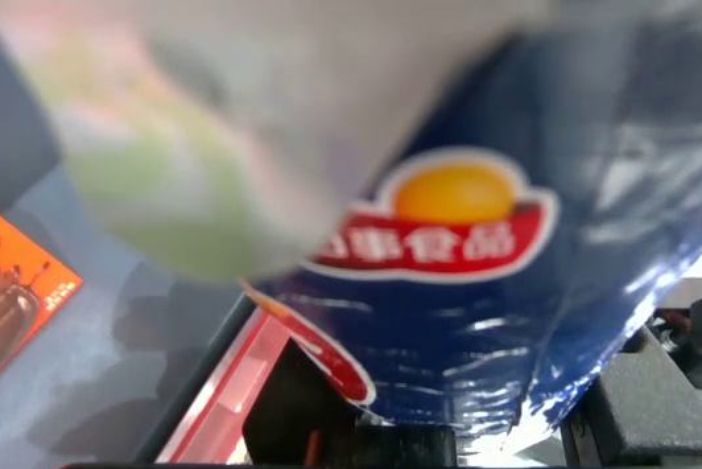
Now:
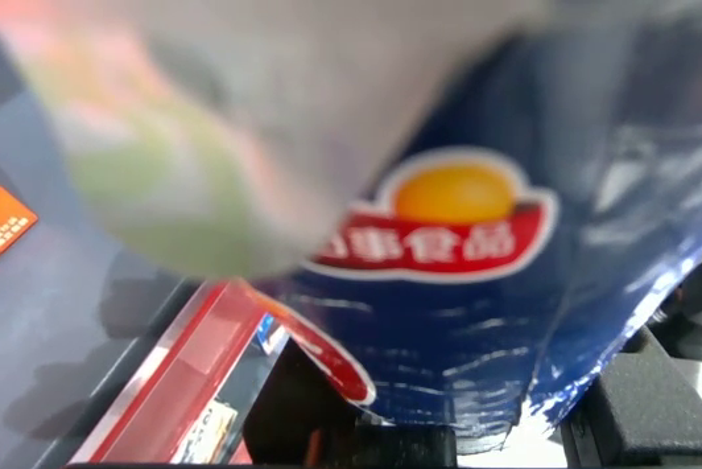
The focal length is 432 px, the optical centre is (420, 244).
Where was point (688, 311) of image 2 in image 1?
[697, 342]
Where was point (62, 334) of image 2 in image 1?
[108, 392]
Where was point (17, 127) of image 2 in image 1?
[62, 194]
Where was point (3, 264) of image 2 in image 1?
[53, 327]
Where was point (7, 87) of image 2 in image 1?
[51, 156]
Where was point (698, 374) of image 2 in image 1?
out of view
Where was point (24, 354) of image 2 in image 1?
[74, 412]
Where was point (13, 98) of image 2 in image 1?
[57, 166]
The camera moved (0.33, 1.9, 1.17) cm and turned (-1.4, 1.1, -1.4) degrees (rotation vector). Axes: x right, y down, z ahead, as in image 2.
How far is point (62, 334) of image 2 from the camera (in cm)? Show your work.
In image 1: (108, 392)
Lens distortion: small
With the camera's turn undone = (108, 392) rotated by (1.4, -1.1, 1.4) degrees = (94, 375)
Parallax in y = 375 - 334 = 41 px
Pixels from centre = 375 - 244 = 131 px
Depth = (focal length * move down - pixels from centre * move ahead) / parallax = (432 * 1.9 - 131 * 1.17) / 41 = (820.8 - 153.27) / 41 = 667.53 / 41 = 16.3 cm
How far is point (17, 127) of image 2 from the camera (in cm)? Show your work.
In image 1: (62, 194)
Lens distortion: too large to triangulate
Depth ~ 19.0 cm
